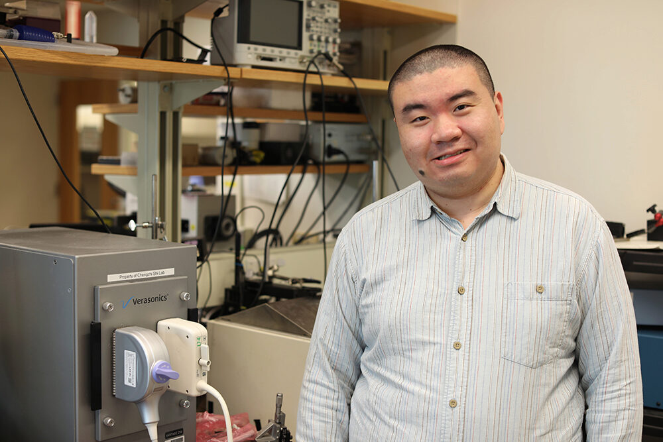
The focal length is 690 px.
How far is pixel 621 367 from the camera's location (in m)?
1.19

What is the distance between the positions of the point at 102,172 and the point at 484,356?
1613 millimetres

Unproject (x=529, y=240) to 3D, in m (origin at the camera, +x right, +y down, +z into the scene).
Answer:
(0.35, 0.04, 1.24)

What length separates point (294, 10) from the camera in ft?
7.51

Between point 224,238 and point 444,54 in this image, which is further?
point 224,238

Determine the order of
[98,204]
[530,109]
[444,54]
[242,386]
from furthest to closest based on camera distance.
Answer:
[98,204]
[530,109]
[242,386]
[444,54]

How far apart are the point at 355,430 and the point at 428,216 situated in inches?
17.1

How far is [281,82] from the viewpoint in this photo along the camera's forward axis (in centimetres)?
222

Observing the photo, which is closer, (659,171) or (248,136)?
(659,171)

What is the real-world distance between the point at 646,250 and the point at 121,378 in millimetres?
1386

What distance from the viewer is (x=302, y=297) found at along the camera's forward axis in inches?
86.0

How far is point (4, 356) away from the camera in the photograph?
4.51 ft

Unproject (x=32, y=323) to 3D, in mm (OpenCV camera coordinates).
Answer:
(-555, 191, 1286)

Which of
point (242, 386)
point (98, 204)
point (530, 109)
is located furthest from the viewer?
point (98, 204)

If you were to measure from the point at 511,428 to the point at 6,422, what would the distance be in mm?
981

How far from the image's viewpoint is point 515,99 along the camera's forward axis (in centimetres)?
258

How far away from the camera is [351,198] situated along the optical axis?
3.16 metres

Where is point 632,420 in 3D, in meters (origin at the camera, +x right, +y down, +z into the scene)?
(0.51, 0.34, 1.19)

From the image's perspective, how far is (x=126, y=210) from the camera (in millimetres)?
4391

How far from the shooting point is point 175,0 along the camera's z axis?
2.18 meters

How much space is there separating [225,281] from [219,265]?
64 mm

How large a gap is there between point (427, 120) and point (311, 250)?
5.32 feet

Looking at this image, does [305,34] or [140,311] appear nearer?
[140,311]
